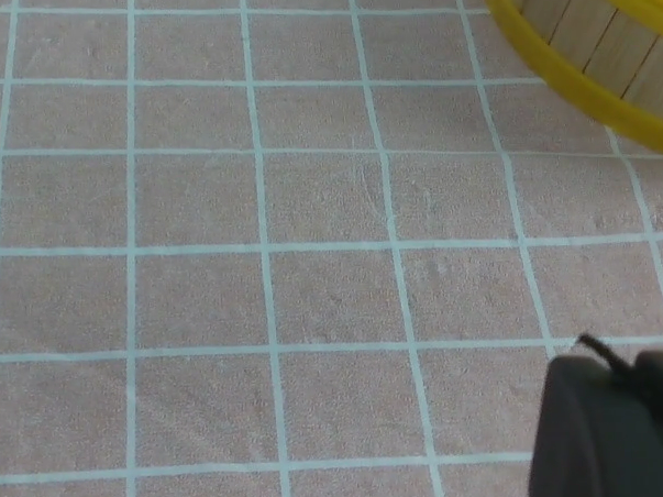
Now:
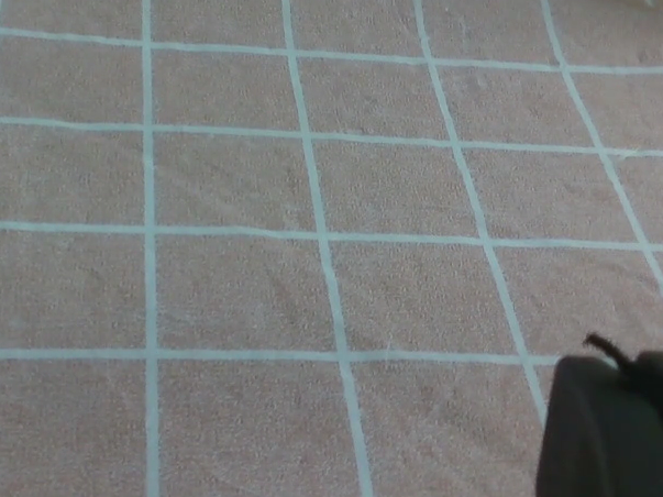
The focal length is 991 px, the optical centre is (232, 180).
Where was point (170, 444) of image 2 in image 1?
out of view
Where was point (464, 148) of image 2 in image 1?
[419, 350]
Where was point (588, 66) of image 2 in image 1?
[546, 238]
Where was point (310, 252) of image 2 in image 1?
[272, 485]
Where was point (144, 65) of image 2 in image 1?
[129, 278]
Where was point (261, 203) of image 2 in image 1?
[230, 433]
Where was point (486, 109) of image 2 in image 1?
[443, 300]
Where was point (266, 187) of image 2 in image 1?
[235, 413]
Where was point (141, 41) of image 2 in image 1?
[126, 248]
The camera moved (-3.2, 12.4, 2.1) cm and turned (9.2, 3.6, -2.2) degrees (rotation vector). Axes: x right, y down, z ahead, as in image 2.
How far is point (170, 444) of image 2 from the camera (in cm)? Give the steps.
Same point in image 1: out of view, so can't triangulate
Depth ≈ 22.4 cm
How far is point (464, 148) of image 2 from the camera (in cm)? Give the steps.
Same point in image 1: (419, 350)
Lens distortion: small
Without the rotation = (419, 350) rotated by (-9.2, -3.6, 2.2) degrees = (352, 524)
Shift in y = 524 - 148 = 376 px
Pixels from centre = 524 - 180 = 344 px
Depth = (focal length * move down - pixels from centre * move ahead) / shift = (991 * 12.4 - 344 * 2.1) / 376 = (12288.4 - 722.4) / 376 = 11566 / 376 = 30.8 cm
